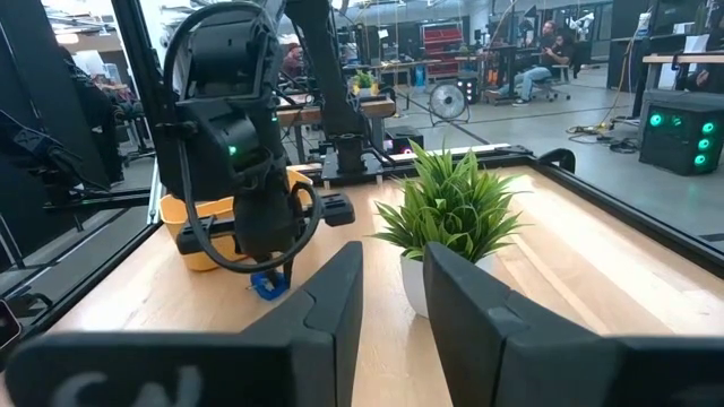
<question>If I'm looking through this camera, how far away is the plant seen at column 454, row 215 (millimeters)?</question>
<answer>Around 284 mm.</answer>
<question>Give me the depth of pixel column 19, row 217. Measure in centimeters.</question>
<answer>It's 171.4 cm away.</answer>
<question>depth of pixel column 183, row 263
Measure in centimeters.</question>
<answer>Roughly 50.0 cm from the viewpoint.</answer>
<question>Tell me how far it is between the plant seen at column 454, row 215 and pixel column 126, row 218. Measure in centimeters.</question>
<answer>Best guess: 66.3 cm.</answer>
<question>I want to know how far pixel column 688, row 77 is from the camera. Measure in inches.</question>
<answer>It's about 83.5 in away.</answer>
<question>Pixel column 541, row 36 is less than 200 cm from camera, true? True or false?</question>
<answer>false</answer>
